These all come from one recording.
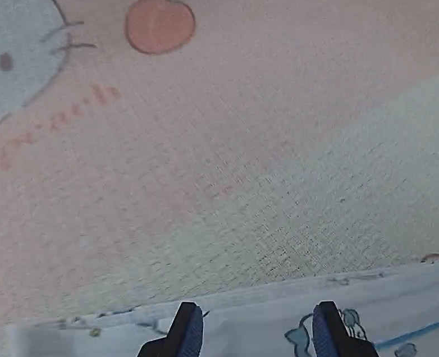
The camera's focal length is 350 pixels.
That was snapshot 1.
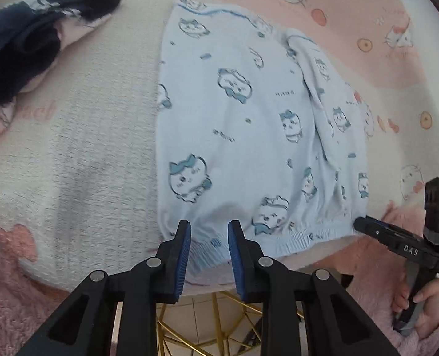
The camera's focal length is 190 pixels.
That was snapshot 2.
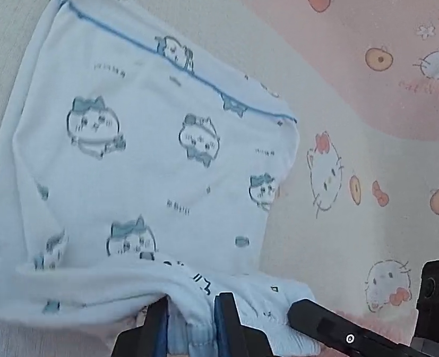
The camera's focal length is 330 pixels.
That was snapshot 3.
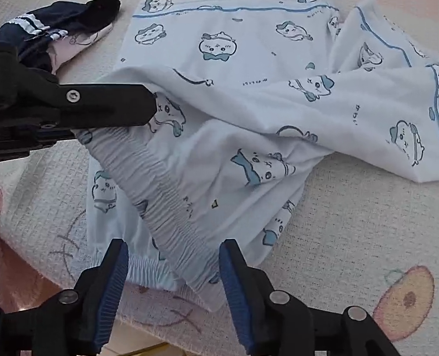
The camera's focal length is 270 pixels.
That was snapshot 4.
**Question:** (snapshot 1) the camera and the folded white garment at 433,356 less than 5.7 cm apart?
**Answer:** no

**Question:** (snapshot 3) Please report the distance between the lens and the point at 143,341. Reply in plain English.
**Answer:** Roughly 8.7 cm from the viewpoint.

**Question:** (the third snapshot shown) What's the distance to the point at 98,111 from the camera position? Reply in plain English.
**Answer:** Its depth is about 18.1 cm.

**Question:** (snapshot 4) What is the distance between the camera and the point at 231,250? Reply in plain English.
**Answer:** It's about 11.7 cm away.

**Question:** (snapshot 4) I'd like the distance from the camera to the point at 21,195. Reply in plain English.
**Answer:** The point at 21,195 sits about 23.7 cm away.

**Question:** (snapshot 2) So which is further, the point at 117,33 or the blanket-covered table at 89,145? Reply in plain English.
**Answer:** Probably the point at 117,33.

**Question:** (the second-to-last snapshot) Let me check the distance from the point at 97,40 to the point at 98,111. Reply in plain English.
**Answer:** Around 5.0 cm.

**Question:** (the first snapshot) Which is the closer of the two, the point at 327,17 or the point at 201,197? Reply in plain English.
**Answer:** the point at 201,197

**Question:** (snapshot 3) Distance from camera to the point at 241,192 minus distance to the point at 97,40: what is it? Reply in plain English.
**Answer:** The point at 241,192 sits 8.7 cm further back.

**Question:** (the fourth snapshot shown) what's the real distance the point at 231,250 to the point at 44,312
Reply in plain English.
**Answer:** approx 8.0 cm

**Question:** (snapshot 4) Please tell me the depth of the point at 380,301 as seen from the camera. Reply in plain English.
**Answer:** Maybe 16.8 cm.

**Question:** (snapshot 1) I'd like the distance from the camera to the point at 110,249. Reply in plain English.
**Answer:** Maybe 17.1 cm.

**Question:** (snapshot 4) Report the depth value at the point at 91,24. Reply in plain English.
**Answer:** Roughly 30.1 cm.

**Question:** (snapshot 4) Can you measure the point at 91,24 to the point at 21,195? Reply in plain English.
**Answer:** That's roughly 25.2 cm.

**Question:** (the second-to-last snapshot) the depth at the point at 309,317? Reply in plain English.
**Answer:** Looks like 16.5 cm.

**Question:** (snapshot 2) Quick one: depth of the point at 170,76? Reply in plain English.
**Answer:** Maybe 16.6 cm.

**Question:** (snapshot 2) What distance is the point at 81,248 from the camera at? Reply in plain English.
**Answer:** Roughly 11.5 cm.

